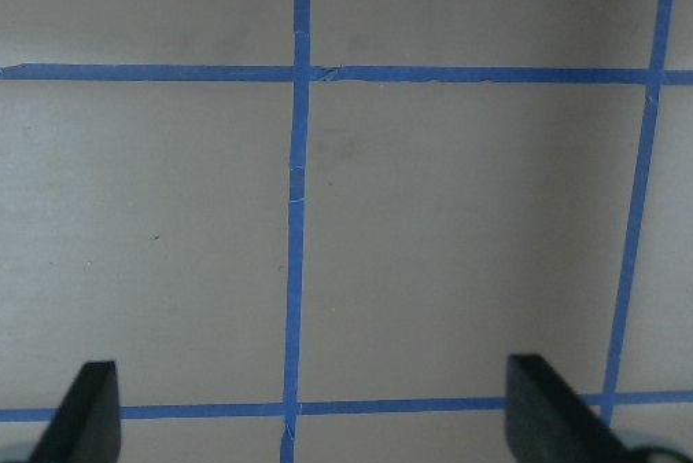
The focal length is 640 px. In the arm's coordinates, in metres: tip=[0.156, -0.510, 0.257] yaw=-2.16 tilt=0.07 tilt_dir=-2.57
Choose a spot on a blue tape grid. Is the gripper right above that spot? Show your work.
Blue tape grid: at (301, 73)
Where the gripper would land: (253, 171)
Gap right in the image ≈ 0.033 m
Gap up in the image ≈ 0.065 m
Image right, in the arm's axes = (cos(yaw), sin(yaw)) = (cos(-2.16), sin(-2.16)) = (-0.556, -0.831)
Image up, in the arm's axes = (-sin(yaw), cos(yaw)) = (0.831, -0.556)
Move = gap right * image right + gap up * image up = 0.033 * (-0.556, -0.831) + 0.065 * (0.831, -0.556) = (0.036, -0.064) m
Target = tip + move = (0.156, -0.510) + (0.036, -0.064) = (0.192, -0.574) m
Distance to move = sqrt(0.036^2 + (-0.064)^2) = 0.073 m
Lined up (within 0.02 m)? 0.073 >= 0.02, so no
